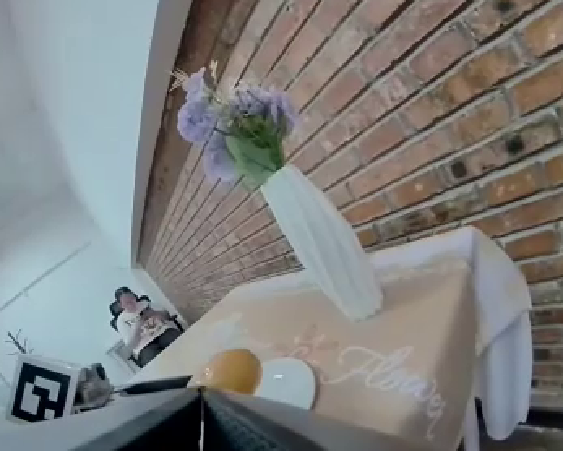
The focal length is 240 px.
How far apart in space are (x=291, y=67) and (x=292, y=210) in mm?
407

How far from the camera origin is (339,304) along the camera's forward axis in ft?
1.053

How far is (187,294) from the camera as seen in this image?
2.220 meters

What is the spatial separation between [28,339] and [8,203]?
1974mm

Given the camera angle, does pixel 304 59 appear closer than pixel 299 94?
Yes

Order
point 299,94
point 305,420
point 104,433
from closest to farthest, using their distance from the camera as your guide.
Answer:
point 104,433 < point 305,420 < point 299,94

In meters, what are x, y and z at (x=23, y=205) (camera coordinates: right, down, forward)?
(-3.585, -0.492, 2.286)

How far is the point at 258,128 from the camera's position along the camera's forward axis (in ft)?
0.890

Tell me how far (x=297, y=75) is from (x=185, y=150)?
576 mm

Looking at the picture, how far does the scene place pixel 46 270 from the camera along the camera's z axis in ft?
7.616

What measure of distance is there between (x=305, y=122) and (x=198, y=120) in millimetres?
406

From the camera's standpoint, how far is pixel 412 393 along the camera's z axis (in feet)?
0.585

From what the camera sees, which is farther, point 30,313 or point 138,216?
point 30,313

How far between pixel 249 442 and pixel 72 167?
2950mm

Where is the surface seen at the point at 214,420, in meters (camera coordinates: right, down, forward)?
(-0.022, 0.079, 0.078)

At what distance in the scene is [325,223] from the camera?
0.956 ft

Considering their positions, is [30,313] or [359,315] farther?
[30,313]

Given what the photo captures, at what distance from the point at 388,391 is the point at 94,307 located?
11.866 ft

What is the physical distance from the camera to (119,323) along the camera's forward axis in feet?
6.404

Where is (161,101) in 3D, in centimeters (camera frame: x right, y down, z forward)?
(-37.5, -44.0, 74.1)

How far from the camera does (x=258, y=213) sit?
34.39 inches

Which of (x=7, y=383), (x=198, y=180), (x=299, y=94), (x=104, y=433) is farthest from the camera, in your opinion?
(x=7, y=383)

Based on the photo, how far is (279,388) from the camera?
262 mm
